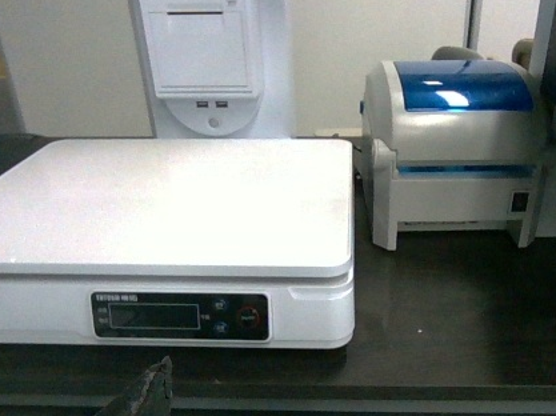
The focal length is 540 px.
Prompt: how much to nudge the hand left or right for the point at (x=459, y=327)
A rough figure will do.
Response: right: 10 centimetres

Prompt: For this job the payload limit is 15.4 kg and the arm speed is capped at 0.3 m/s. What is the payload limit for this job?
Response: The payload limit is 15.4 kg.

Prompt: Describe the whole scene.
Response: A white electronic scale with a wide flat platform and a dark display panel sits on a dark, glossy counter. To its right is a pale machine with a shiny blue curved cover, and behind it stands a white upright unit with a panel and small slots. The scale's platform is empty.

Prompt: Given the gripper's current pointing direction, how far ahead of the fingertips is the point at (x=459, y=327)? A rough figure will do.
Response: 30 centimetres

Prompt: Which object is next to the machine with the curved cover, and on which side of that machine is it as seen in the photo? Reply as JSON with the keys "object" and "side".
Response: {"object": "white digital scale", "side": "left"}

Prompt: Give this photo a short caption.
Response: White digital scale on a dark counter

